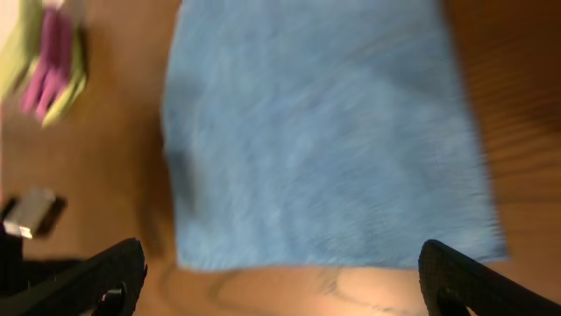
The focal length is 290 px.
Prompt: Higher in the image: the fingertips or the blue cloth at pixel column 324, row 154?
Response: the blue cloth at pixel column 324, row 154

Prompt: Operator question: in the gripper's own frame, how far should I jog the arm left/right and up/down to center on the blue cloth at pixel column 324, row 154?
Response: 3.7 centimetres to the right / 2.3 centimetres down

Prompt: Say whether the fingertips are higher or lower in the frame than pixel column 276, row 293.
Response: higher

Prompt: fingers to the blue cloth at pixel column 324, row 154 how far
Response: 14.4 centimetres

